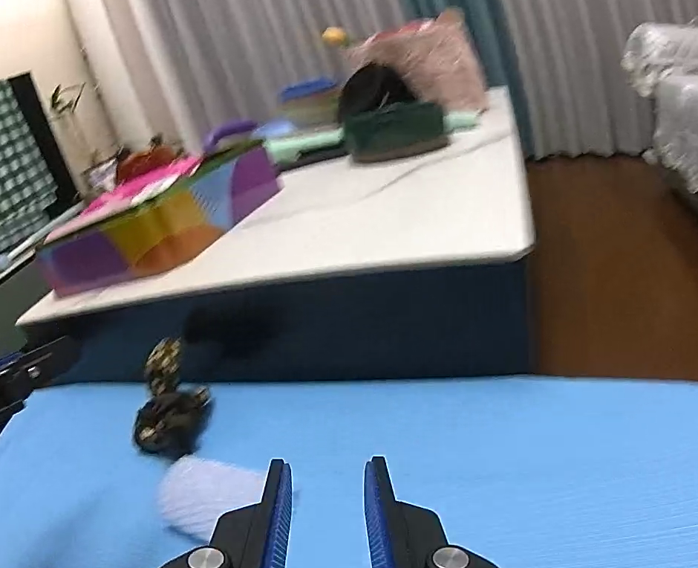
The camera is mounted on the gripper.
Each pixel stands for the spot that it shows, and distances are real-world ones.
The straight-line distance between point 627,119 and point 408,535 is 216.1 cm.
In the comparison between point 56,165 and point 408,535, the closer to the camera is point 408,535.
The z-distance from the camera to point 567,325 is 83.5 cm.
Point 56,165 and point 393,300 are 174.1 cm apart.
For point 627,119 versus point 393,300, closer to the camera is point 393,300.
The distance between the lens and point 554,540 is 18.4 cm.
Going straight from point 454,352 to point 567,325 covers 64.9 cm.
